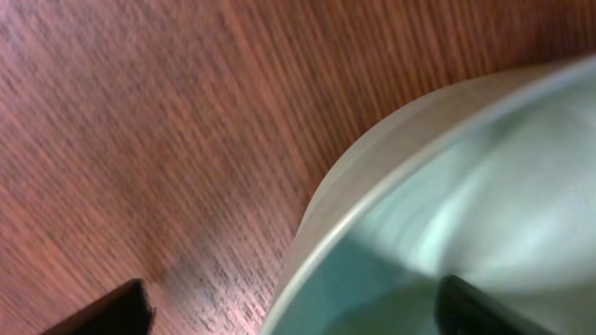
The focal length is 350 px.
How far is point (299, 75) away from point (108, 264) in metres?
0.08

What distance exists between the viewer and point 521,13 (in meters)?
0.08

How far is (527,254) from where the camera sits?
0.10 meters

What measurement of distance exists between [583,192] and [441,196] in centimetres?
4.0

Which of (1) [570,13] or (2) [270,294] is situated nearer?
(1) [570,13]

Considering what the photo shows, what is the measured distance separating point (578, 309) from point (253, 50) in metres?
0.13

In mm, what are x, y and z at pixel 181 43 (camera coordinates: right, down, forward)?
(-26, -28, 78)

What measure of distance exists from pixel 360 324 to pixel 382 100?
68 millimetres

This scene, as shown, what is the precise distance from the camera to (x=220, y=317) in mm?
107

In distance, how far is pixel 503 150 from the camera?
3.52 inches

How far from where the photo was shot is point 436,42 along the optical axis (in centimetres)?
7.9

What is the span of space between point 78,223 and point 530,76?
120 millimetres

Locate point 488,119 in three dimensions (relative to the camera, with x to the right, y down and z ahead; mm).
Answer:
(43, -11, 79)

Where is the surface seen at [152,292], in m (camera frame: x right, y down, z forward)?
(-0.044, 0.038, 0.103)

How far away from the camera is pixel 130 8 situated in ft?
0.24

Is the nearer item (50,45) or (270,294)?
(50,45)

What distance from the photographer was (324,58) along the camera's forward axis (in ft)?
0.26

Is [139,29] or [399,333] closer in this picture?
[139,29]

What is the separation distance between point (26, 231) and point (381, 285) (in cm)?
10.1

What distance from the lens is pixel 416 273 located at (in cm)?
10.2

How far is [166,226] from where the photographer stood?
0.311 ft
